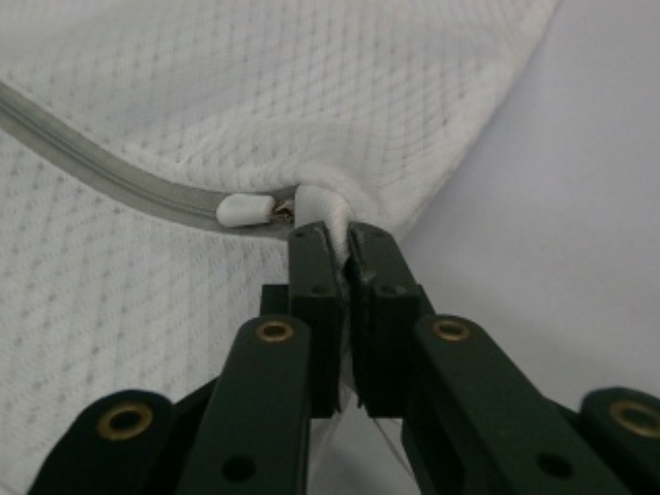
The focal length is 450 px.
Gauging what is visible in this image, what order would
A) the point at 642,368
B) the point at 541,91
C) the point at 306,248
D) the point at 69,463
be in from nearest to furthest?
the point at 69,463 < the point at 306,248 < the point at 642,368 < the point at 541,91

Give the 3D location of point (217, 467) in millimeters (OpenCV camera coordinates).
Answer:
(-12, 24, 47)

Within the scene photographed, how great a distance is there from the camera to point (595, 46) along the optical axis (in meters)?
0.198

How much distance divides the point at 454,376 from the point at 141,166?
15.3cm

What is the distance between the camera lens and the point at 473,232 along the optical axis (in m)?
0.150

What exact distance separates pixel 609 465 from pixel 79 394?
0.149 m

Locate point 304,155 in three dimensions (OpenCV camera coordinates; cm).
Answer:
(-0.9, -3.3, 16.0)

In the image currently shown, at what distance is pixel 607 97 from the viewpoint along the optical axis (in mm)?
181

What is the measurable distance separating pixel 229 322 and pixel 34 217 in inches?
3.64

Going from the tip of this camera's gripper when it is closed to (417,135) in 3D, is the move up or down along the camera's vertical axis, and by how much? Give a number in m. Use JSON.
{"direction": "up", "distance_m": 0.049}

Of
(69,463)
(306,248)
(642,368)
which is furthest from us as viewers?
(642,368)

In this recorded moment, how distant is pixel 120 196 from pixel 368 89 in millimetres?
108

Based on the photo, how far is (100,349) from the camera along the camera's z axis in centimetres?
15.0

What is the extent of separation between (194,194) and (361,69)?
88 millimetres

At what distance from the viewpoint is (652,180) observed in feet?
0.522

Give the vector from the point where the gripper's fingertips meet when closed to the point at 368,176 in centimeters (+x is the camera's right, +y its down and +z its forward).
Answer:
(0.9, -3.1, 4.2)

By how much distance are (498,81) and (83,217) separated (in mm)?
173

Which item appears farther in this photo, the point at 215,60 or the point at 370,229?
the point at 215,60

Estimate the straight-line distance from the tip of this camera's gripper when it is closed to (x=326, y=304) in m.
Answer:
0.035

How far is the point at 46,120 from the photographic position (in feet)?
0.605

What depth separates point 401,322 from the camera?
7.8 centimetres

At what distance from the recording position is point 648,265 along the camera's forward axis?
142 millimetres

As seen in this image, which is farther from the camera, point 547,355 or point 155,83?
point 155,83

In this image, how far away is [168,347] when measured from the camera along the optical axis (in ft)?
0.488

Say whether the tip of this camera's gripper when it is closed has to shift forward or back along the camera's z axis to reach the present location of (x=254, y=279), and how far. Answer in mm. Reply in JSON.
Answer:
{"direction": "forward", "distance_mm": 36}

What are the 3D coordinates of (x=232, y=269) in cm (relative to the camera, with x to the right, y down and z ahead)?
(-3.4, 0.7, 15.4)

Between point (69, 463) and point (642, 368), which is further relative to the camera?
point (642, 368)
